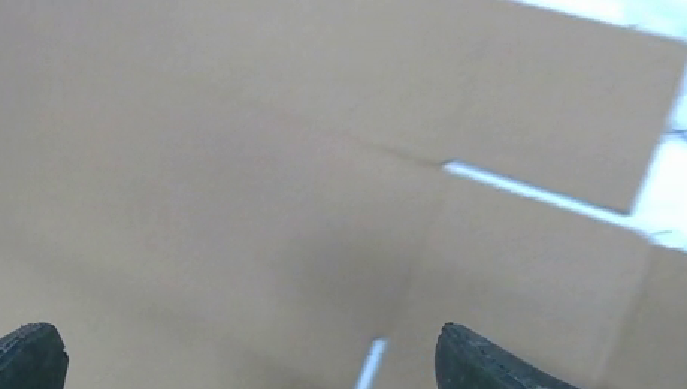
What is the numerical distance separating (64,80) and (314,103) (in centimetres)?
10.7

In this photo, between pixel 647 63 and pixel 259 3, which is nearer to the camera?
pixel 647 63

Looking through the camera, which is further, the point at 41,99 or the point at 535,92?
the point at 41,99

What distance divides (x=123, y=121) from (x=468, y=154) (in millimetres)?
132

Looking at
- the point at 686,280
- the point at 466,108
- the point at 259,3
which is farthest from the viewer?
the point at 259,3

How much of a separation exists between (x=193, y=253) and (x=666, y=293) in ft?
0.512

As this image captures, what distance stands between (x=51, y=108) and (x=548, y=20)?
0.625ft

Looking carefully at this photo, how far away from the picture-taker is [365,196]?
227 millimetres

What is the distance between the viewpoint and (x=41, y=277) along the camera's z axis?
0.247m

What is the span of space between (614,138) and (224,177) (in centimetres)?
13.1

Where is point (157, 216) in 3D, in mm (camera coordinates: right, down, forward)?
(-71, 8, 241)

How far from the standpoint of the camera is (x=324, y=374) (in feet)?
0.719

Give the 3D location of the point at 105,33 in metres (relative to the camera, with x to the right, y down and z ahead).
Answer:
(-0.097, -0.065, 0.259)

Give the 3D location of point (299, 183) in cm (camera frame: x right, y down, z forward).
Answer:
(-1.6, -0.4, 23.3)

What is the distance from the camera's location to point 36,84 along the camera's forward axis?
262mm

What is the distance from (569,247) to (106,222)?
0.547 ft

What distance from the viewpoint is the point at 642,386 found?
0.201m

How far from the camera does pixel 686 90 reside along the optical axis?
0.699 feet

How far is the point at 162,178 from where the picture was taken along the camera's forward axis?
0.244 meters

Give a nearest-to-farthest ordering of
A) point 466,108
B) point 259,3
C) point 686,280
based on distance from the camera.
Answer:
point 686,280 → point 466,108 → point 259,3

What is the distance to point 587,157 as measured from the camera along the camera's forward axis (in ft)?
0.706

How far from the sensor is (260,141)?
0.238 m

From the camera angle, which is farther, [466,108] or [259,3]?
[259,3]
